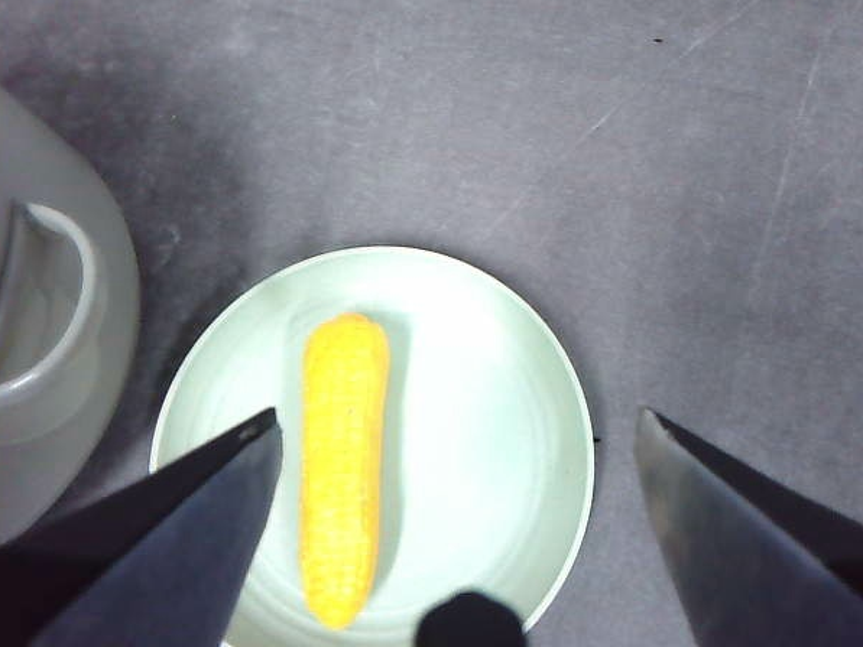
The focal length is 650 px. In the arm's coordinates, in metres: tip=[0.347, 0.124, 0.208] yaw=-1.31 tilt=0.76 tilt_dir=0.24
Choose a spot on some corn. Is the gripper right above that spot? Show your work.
Corn: at (343, 465)
Where the gripper would land: (446, 506)
Error right in the picture ≈ -0.045 m
Error up in the picture ≈ 0.013 m
Picture right, in the arm's axes = (cos(yaw), sin(yaw)) = (cos(-1.31), sin(-1.31)) = (0.258, -0.966)
Picture up, in the arm's axes = (-sin(yaw), cos(yaw)) = (0.966, 0.258)
Move = error right × picture right + error up × picture up = -0.045 × (0.258, -0.966) + 0.013 × (0.966, 0.258) = (0.001, 0.047) m
Target = tip + move = (0.347, 0.124) + (0.001, 0.047) = (0.348, 0.171) m
Length of the move = √(0.001² + 0.047²) = 0.047 m
Lined up (within 0.02 m)? 0.047 ≥ 0.02, so no
